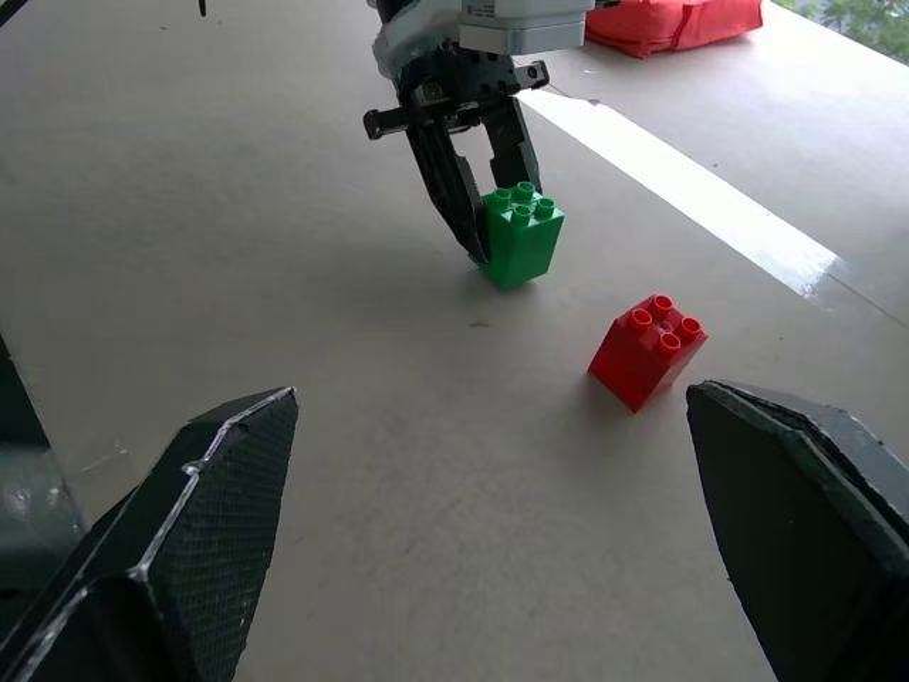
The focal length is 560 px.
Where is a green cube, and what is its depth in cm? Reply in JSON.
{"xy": [526, 220], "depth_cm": 26.0}
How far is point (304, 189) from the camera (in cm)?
32.4
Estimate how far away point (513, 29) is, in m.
0.21
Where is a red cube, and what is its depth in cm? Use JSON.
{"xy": [651, 341], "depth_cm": 22.8}
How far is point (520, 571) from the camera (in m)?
0.20
